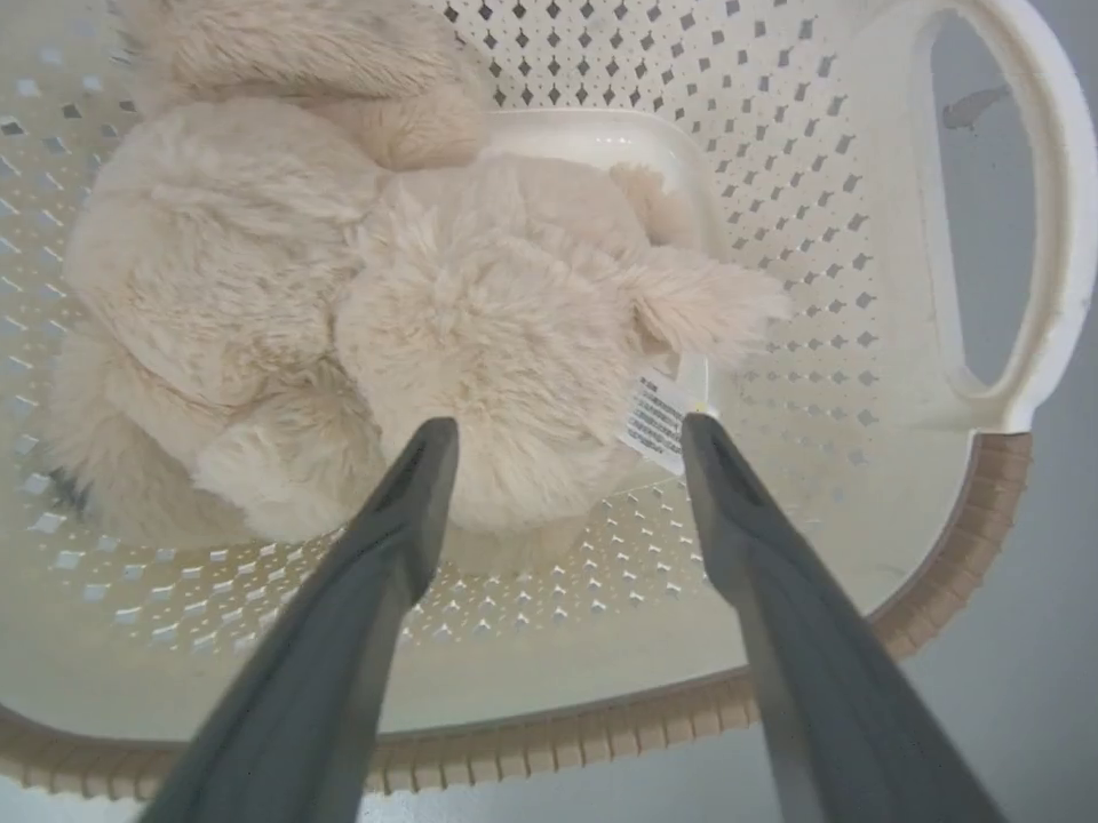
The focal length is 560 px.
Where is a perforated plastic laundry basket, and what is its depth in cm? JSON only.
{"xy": [825, 229], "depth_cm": 18.9}
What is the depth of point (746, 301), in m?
0.16
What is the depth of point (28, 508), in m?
0.17
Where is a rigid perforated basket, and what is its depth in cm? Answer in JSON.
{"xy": [1066, 229], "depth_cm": 11.3}
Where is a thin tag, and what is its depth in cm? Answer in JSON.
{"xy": [652, 418], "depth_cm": 18.0}
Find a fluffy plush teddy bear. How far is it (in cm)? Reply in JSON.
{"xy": [241, 250], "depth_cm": 15.5}
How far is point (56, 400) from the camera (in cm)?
18.2
